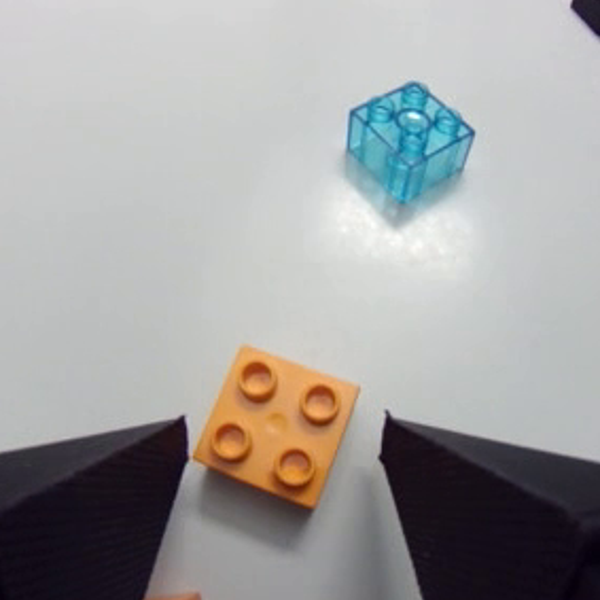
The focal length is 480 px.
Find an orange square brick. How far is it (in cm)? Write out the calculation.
Pixel: (276, 425)
Edge pixels: (215, 403), (338, 449)
Span in the image = sqrt((338 - 215)**2 + (449 - 403)**2) = 131 px
Physical span ~ 3.1 cm
Distance from the camera = focal length * physical span / span in the image = 480 * 3.1 / 131 = 11.4 cm
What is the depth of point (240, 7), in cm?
21.4
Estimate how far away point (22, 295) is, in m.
0.152
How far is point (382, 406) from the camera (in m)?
0.129
